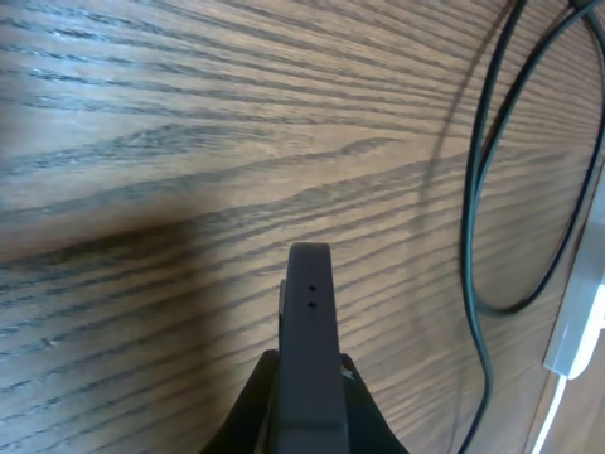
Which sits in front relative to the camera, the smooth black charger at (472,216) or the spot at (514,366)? The smooth black charger at (472,216)
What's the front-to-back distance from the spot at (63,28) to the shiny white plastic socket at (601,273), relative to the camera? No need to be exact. Approximately 25 centimeters
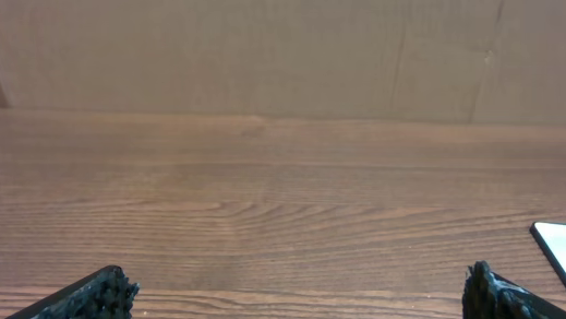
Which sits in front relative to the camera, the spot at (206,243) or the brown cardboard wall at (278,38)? The spot at (206,243)
